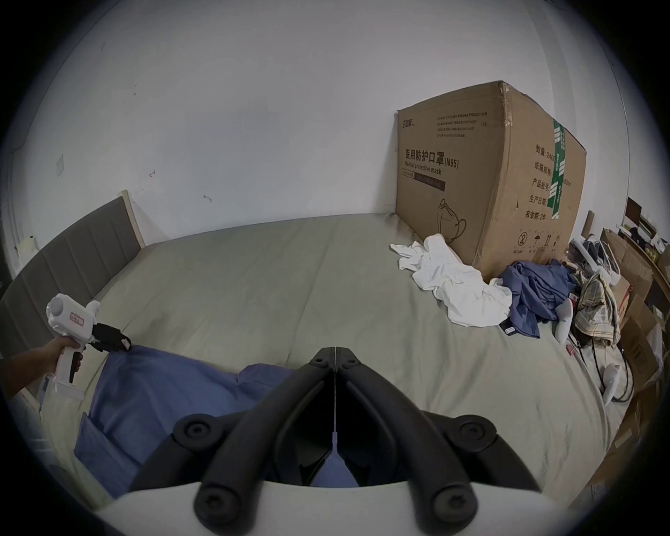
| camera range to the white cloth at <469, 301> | 342 millimetres |
